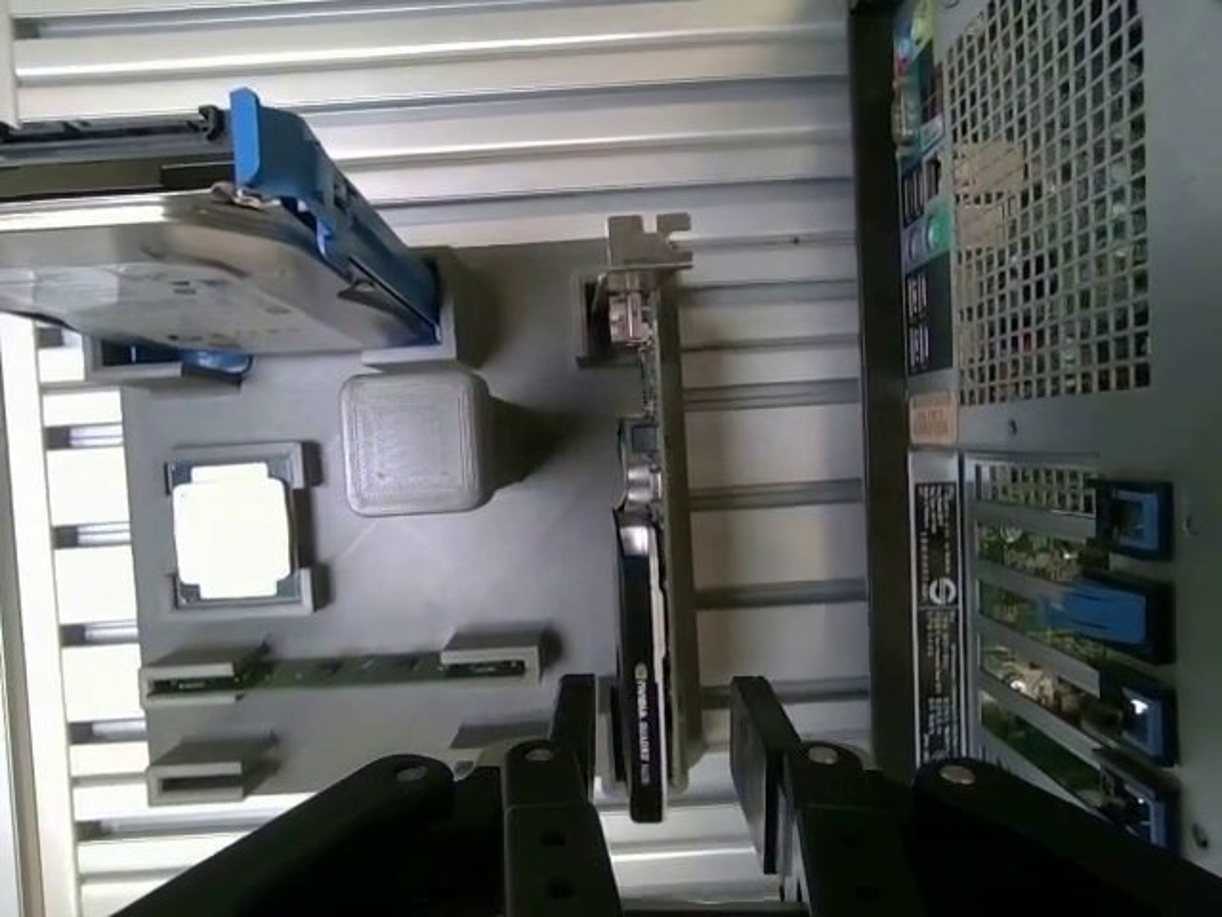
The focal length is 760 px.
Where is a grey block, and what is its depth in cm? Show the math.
Position in the image: (417, 440)
Opposite edges: (412, 372), (421, 513)
Size in pixels = √((421 - 412)² + (513 - 372)²) = 141 px
True size ≈ 2.8 cm
Depth = focal length · true size / size in pixels = 760 · 2.8 / 141 = 15.1 cm
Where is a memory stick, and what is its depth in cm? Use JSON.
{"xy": [344, 669], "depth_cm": 28.2}
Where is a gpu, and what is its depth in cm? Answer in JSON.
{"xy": [650, 553], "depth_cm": 21.6}
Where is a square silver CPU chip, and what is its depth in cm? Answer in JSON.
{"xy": [235, 530], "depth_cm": 27.6}
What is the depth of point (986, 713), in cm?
26.7
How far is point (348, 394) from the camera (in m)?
0.15
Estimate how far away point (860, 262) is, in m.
0.27
